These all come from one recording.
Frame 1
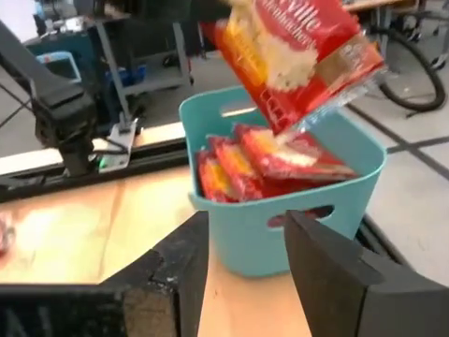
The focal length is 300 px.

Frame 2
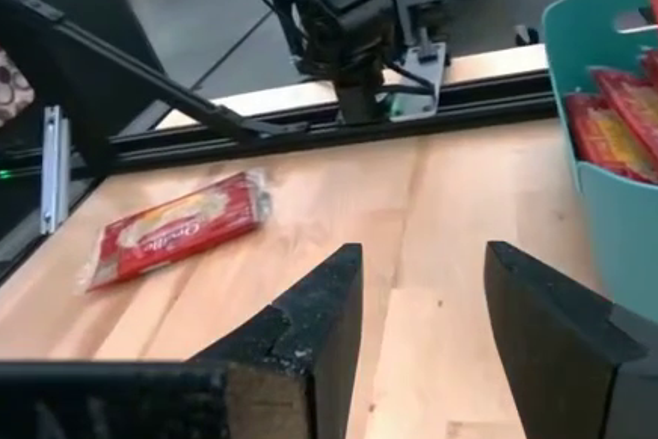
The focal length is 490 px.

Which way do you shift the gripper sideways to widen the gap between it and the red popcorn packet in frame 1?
left
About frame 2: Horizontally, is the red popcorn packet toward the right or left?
left
